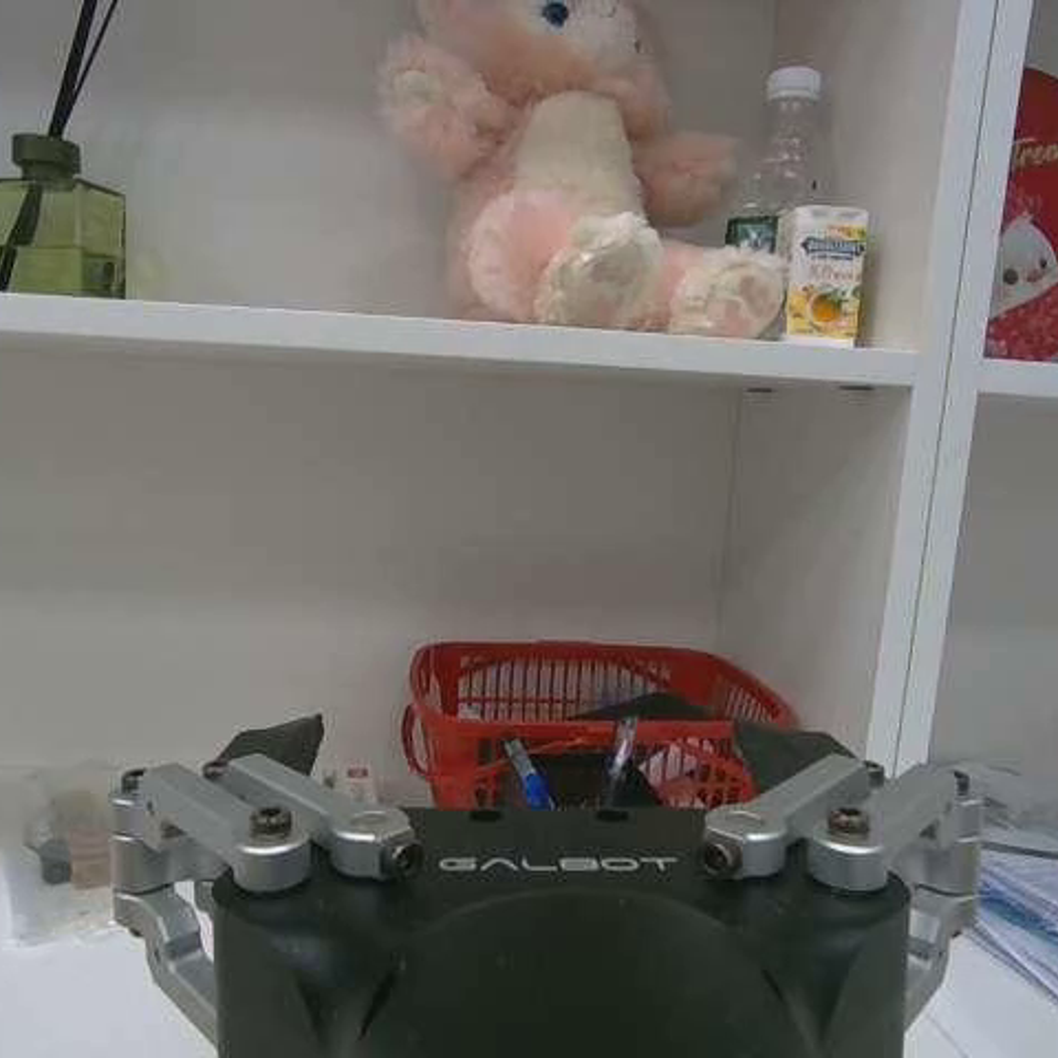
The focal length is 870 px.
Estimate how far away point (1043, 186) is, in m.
0.613
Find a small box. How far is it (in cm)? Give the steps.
Location: (821, 241)
Opposite edges: (787, 275), (862, 275)
Apparent size = 862 - 787 = 75 px
Real size ~ 4.2 cm
Distance = focal length * real size / apparent size = 870 * 4.2 / 75 = 48.7 cm
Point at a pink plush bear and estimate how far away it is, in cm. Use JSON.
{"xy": [532, 100], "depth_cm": 53.3}
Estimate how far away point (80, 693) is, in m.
0.677
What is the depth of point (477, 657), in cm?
68.7
